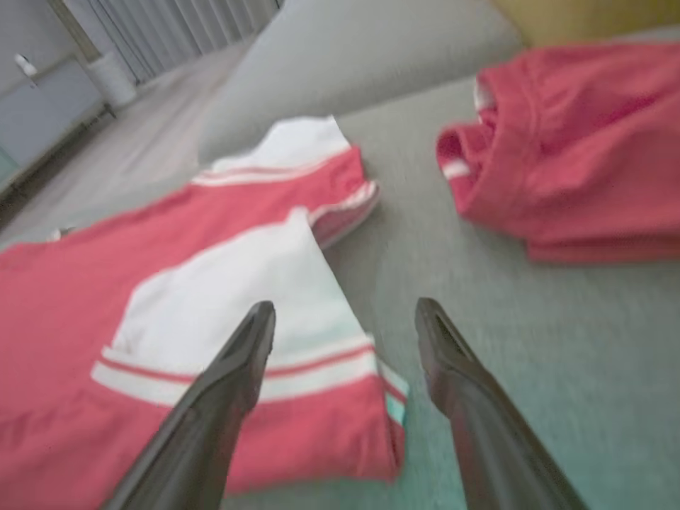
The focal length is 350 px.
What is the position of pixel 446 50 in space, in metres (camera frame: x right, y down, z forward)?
(0.150, -0.286, 0.507)

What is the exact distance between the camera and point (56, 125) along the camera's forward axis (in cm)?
230.5

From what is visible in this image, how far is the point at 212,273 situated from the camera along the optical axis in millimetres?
197

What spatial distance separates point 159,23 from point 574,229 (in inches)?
167.63

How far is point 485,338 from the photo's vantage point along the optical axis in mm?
143

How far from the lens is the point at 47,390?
0.658 feet

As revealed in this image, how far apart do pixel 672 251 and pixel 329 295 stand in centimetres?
14.4

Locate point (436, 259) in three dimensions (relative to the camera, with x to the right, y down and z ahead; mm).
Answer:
(50, 3, 179)

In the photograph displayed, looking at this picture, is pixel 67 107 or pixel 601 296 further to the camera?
pixel 67 107

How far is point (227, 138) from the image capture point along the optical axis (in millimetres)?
594

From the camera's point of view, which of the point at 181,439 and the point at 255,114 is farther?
the point at 255,114

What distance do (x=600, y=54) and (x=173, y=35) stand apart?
4.160 metres

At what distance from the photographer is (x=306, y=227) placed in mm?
181

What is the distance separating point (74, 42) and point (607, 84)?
12.881 feet

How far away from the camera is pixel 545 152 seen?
0.512 ft

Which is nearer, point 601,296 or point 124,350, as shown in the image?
point 601,296

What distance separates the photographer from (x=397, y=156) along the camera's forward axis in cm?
26.0
